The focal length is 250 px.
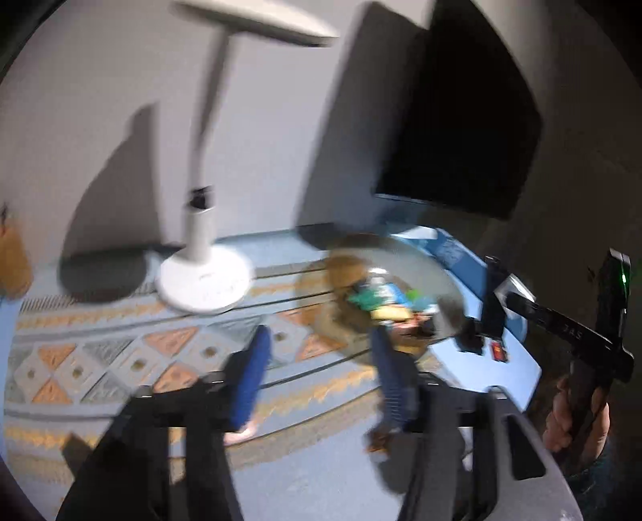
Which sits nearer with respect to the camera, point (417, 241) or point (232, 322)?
point (232, 322)

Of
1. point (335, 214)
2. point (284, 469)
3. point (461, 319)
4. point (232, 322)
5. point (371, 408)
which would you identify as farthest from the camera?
point (335, 214)

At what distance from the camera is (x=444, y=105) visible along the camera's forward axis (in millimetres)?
355

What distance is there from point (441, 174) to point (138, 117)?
0.589 m

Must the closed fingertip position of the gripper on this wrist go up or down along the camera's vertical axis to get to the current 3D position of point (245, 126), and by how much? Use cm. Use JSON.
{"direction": "up", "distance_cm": 26.4}

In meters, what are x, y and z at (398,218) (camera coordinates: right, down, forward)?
(0.229, -0.141, 0.674)

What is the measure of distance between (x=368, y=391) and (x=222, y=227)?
14.78 inches

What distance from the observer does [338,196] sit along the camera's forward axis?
52.8cm

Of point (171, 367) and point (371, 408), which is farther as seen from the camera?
point (371, 408)

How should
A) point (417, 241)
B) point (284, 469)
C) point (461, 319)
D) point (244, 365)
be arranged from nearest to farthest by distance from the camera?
1. point (244, 365)
2. point (284, 469)
3. point (461, 319)
4. point (417, 241)

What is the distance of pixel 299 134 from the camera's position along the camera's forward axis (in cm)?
39.5

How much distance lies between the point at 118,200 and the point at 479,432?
48.4 cm

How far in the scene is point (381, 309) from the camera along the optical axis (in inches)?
14.05

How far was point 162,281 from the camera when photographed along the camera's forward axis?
0.322 meters

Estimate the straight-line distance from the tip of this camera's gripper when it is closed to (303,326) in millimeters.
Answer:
233

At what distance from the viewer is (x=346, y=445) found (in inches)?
8.83

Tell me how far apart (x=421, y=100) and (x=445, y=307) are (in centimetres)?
38.6

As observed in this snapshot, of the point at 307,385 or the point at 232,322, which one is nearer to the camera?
the point at 307,385

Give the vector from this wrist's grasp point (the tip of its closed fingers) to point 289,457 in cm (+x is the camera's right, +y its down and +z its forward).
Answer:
(-3.0, 16.4, 7.0)

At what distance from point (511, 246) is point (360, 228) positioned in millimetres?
1129

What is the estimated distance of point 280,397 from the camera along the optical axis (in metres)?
0.258

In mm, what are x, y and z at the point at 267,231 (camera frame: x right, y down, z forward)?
(-105, -74, 497)

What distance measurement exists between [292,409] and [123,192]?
41.1cm

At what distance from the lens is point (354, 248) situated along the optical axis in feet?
1.574

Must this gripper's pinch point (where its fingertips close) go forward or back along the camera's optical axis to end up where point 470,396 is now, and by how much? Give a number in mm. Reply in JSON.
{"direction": "back", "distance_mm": 67}

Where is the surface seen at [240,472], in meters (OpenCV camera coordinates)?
(-0.078, 0.204, 0.173)

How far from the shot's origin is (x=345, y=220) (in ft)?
1.919
